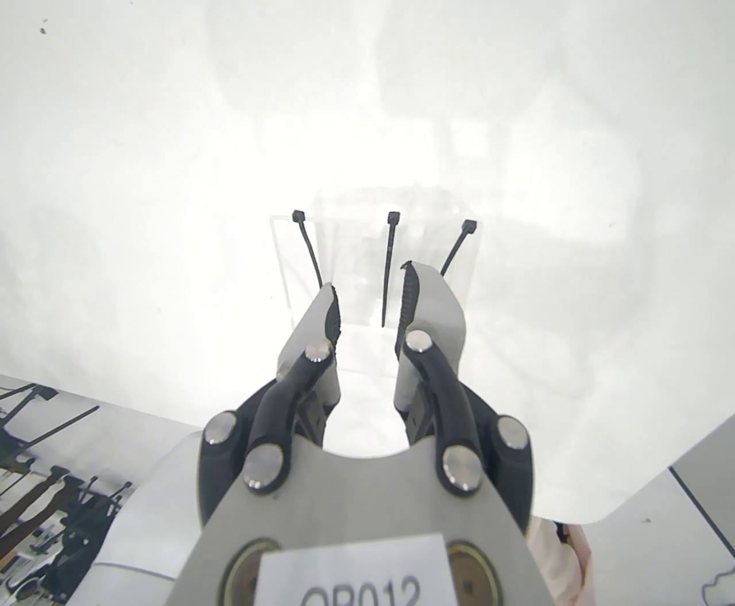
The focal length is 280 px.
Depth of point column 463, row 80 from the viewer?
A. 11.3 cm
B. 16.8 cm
A.
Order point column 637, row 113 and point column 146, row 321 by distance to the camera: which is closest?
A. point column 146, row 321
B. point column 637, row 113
B.
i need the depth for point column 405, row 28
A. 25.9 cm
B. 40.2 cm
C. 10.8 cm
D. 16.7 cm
C.
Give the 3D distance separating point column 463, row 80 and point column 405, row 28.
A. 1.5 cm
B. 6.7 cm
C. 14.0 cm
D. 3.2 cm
D.
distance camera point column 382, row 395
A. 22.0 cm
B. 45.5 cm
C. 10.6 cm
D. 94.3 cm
A.
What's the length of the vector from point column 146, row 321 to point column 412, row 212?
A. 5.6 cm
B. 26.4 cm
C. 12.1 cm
B.
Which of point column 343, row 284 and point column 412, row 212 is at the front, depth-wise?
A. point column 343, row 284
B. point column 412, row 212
B.
